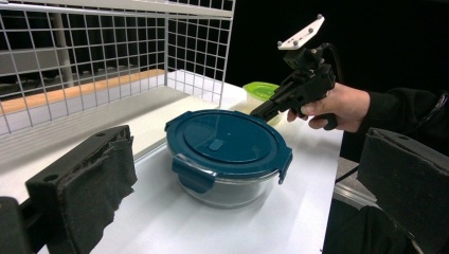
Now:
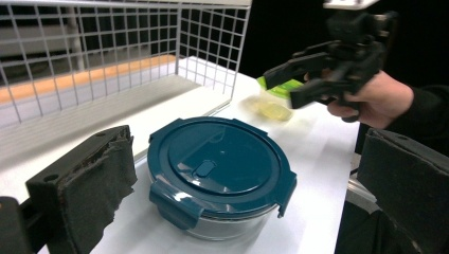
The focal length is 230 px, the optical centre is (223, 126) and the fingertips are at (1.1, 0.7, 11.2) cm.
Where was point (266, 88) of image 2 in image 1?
[253, 94]
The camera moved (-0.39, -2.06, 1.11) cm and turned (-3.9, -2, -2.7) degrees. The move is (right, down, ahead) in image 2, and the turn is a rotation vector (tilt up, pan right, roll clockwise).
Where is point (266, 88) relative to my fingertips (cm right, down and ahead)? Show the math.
Same point in image 1: (253, 94)
Lens distortion: small
Without the rotation = (253, 94) rotated by (3.9, 2, 2.7) degrees = (263, 79)
Parallax in y = 79 - 88 = -9 px, too small to triangulate
Depth by eye ≈ 31.8 cm
Right of the camera = (x - centre x) * depth / focal length = (266 - 223) * 31.8 / 230 = 5.9 cm
Down from the camera = (y - centre y) * depth / focal length = (88 - 126) * 31.8 / 230 = -5.3 cm
From the fingertips = (right, down, depth) - fingertips = (5.9, -5.3, 31.8) - (1.1, 0.7, 11.2) = (4.8, -6.0, 20.6) cm
Between the fingers? no
